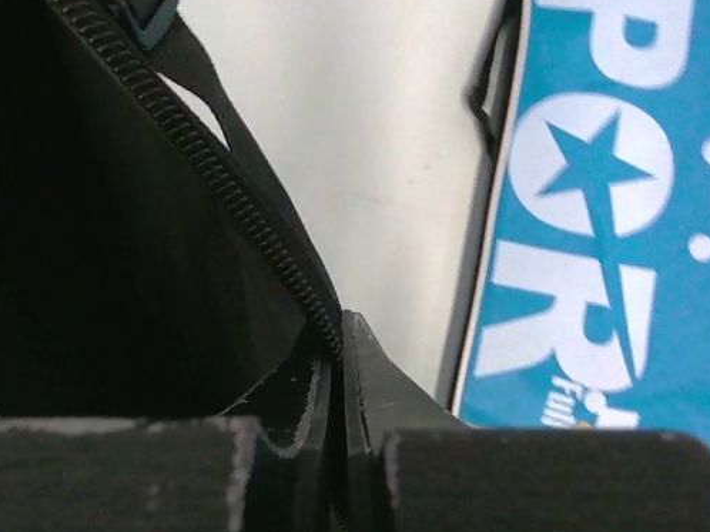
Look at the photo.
I want to know how far the point at 448,351 is from the point at 602,73. Give it in meters. Tell me briefly.
About 0.211 m.

Camera distance of the point at 673,254? Give it in meters. Tell me briefly.
0.356 m or so.

the depth at the point at 448,351? Give it in meters. Tell me briefly.
About 0.385 m from the camera.

Find the depth of the point at 454,116. Give it in meters. Tell me briefly.
Maybe 0.400 m.

Estimate the distance between the camera and the point at 602,73. Give it in meters. Tell me briefly.
I'd say 0.368 m.

How far are the point at 384,16 and the point at 673,254 from each other? Give it in meters. Tell me briefly.
Approximately 0.259 m.

Can you tell how far the point at 384,16 is from the camera? Give it in meters. Tell me briefly.
Roughly 0.409 m.

What depth would a depth sensor at the camera report for the point at 706,320? Give it in meters. Tell me briefly.
About 0.352 m.

